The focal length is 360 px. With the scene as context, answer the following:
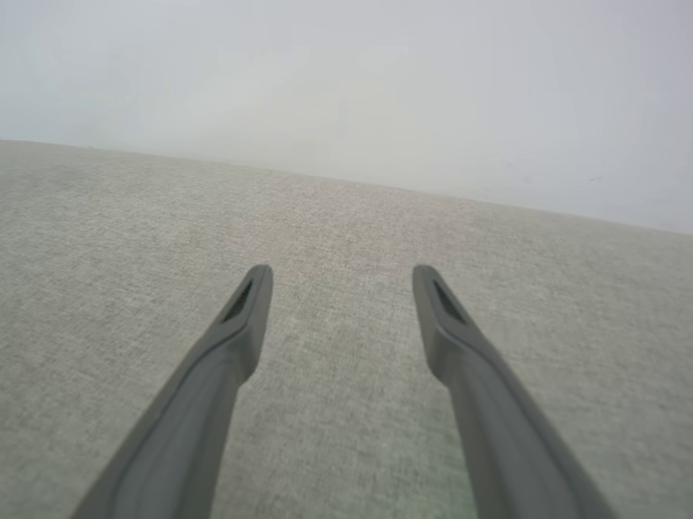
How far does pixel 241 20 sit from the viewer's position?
0.411 metres

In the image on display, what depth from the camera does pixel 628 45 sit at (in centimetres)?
32.5

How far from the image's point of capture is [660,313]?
0.160 metres

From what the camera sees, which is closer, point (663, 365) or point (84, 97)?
point (663, 365)

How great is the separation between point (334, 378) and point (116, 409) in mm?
71

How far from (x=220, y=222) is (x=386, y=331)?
0.127 metres

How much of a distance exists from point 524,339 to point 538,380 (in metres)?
0.020

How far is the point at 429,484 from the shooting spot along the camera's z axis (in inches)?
3.77

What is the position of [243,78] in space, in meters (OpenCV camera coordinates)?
(-0.134, -0.236, 0.447)

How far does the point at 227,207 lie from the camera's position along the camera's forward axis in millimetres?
231

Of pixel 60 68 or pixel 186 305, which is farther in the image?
pixel 60 68

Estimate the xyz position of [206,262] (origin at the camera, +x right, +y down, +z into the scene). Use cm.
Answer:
(-7.0, 0.2, 17.5)

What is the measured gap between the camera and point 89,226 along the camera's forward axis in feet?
0.654

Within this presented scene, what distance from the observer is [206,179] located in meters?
0.283

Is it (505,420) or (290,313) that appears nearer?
(505,420)

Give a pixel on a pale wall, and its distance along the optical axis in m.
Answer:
(339, 86), 0.420 m

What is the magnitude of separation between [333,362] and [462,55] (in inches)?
14.68

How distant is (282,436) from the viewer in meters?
0.105
